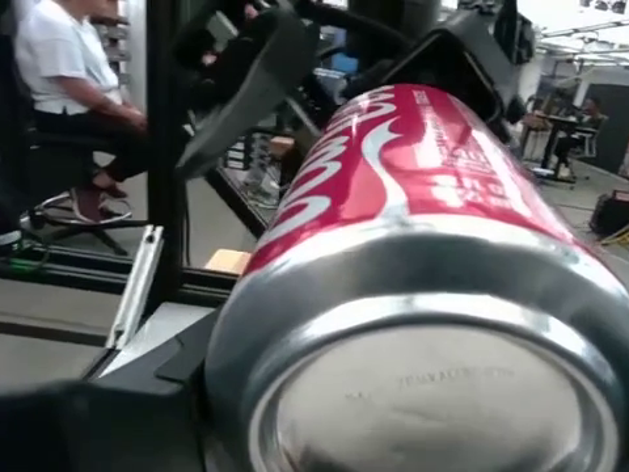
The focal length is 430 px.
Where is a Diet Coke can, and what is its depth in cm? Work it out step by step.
Pixel: (431, 346)
Endpoints: (243, 278), (616, 278)
Apparent size = 616 - 243 = 373 px
Real size ≈ 5.4 cm
Depth = focal length · real size / apparent size = 430 · 5.4 / 373 = 6.2 cm
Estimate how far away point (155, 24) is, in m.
0.457
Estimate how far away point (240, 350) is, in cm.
6.1
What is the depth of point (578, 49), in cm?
409.6
